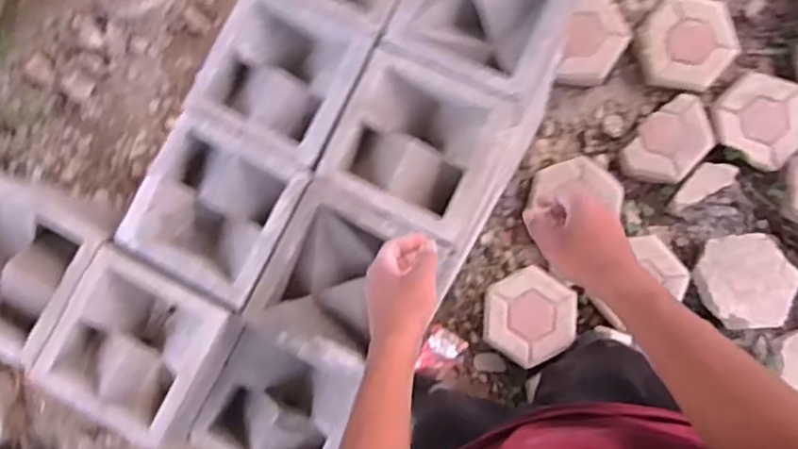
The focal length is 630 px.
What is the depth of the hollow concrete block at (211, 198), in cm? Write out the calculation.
Edges: (258, 142), (183, 281)
True span ≈ 21.4 cm
Apparent span = sqrt((258 - 183)^2 + (281 - 142)^2) = 158 px
Distance = focal length * true span / apparent span = 630 * 21.4 / 158 = 85.3 cm
